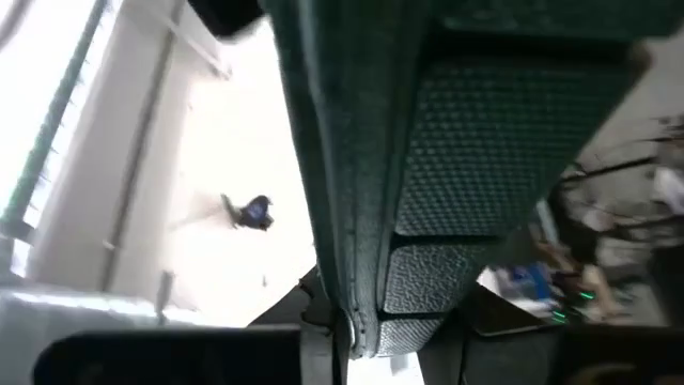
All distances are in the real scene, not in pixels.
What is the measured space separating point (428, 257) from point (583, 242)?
3.35 metres

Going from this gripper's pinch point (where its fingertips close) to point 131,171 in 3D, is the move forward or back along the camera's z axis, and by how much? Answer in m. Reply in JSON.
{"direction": "forward", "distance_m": 1.904}

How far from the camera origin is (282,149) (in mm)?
3376

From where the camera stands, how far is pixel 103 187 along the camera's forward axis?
184.6 centimetres

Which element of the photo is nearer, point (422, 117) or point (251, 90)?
point (422, 117)

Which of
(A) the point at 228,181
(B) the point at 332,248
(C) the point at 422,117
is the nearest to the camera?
(C) the point at 422,117

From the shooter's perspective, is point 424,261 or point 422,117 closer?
point 422,117

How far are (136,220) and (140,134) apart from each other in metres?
0.55

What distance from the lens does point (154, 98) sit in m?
2.25

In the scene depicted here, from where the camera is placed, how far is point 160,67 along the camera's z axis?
92.34 inches

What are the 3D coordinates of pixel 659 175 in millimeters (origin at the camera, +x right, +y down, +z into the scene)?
(2351, -150, 2557)

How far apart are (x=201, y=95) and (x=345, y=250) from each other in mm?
2884

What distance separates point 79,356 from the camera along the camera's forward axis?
3.2 centimetres

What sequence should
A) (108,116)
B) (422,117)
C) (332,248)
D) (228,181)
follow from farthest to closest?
(228,181) → (108,116) → (332,248) → (422,117)

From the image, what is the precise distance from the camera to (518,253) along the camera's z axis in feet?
9.77

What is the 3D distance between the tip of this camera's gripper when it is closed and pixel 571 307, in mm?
3398

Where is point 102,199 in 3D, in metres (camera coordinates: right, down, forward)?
(-1.295, 0.018, 1.828)

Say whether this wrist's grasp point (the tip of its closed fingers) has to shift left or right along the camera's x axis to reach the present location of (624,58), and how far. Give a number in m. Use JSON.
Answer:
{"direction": "right", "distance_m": 0.022}

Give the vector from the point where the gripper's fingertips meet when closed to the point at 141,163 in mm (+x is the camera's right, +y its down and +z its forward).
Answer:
(-1242, -218, 1972)

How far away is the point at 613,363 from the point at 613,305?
2.94 m

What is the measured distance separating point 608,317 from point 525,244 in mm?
794

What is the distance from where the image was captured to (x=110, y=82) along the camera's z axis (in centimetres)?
200.4

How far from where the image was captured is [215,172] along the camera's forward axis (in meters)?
2.59

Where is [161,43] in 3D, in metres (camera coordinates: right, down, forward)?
(-1.280, -1.066, 2.397)

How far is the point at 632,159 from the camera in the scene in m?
2.75

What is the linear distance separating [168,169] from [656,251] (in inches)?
118.89
